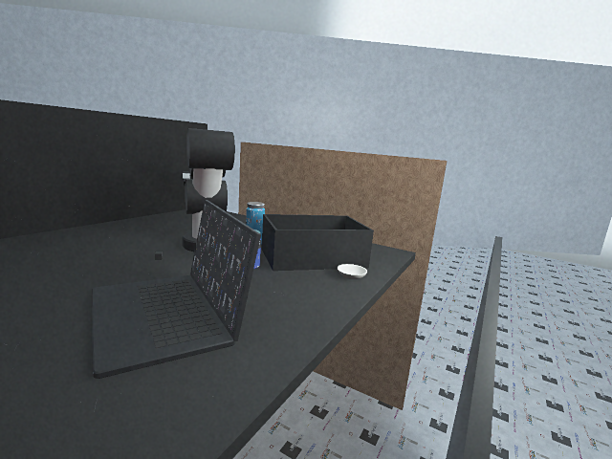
1. The bowl at x=352, y=270 and pixel x=350, y=247: distance? Roughly is fine.
approx. 69 millimeters
2. what is distance of the laptop at x=178, y=303 to the camera
Roughly is fine.
approx. 714 millimeters
3. Less than 400 millimeters between the lens and the bowl at x=352, y=270?
no
4. i need the depth for pixel x=251, y=174
Roughly is fine.
approx. 1927 millimeters
5. What is the distance between the camera and pixel x=437, y=451? Roughly is fine.
approx. 1495 millimeters
6. Tell me the distance between the camera and pixel x=350, y=247. Roughly is fine.
approx. 1019 millimeters
7. Could you tell me how far apart pixel x=196, y=215 and pixel x=251, y=174 really are? Roughly is fine.
approx. 896 millimeters
